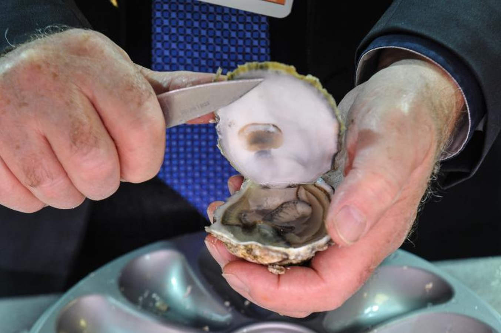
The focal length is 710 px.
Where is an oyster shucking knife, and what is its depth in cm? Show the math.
Pixel: (201, 100)
Endpoints: (162, 110), (262, 80)
Apparent span = √((262 − 162)² + (110 − 80)²) = 104 px
True span ≈ 5.8 cm
Distance from the camera = focal length × true span ÷ apparent span = 710 × 5.8 ÷ 104 = 39.6 cm
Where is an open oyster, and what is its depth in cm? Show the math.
Pixel: (278, 165)
Endpoints: (272, 271), (284, 65)
Apparent span = √((284 − 272)² + (271 − 65)²) = 206 px
True span ≈ 12.4 cm
Distance from the camera = focal length × true span ÷ apparent span = 710 × 12.4 ÷ 206 = 42.7 cm
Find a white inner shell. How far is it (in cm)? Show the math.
Pixel: (293, 125)
Endpoints: (221, 108), (333, 154)
Apparent span = √((333 − 221)² + (154 − 108)²) = 121 px
True span ≈ 7.1 cm
Distance from the camera = focal length × true span ÷ apparent span = 710 × 7.1 ÷ 121 = 41.7 cm
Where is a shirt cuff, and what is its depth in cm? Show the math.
Pixel: (447, 66)
Endpoints: (377, 37), (482, 121)
Apparent span = √((482 − 377)² + (121 − 37)²) = 134 px
True span ≈ 8.7 cm
Distance from the camera = focal length × true span ÷ apparent span = 710 × 8.7 ÷ 134 = 46.1 cm
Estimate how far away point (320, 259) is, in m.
0.422
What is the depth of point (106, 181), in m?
0.409
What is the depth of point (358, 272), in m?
0.422
